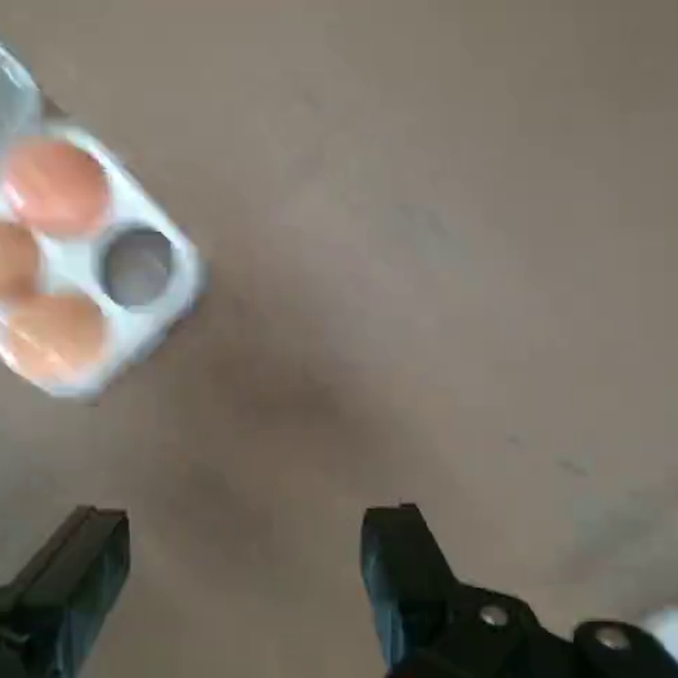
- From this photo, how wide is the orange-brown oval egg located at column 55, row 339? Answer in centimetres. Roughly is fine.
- 4 centimetres.
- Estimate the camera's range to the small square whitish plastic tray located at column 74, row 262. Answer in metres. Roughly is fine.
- 0.26 metres.
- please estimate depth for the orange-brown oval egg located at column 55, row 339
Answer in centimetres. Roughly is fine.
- 25 centimetres.
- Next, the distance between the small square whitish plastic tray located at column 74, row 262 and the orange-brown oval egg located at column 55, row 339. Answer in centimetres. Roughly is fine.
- 4 centimetres.
